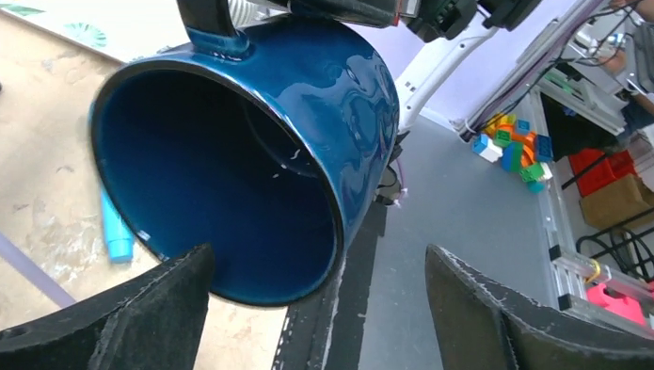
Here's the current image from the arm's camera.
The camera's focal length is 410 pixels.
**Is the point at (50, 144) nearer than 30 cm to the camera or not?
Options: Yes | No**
No

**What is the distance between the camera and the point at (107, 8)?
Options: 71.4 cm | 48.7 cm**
71.4 cm

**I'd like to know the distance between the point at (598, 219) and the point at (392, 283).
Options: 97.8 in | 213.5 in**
97.8 in

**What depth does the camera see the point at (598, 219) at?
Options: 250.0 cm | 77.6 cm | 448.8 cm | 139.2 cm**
250.0 cm

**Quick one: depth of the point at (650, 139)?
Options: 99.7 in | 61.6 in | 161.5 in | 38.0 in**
99.7 in

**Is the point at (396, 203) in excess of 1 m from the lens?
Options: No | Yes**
No

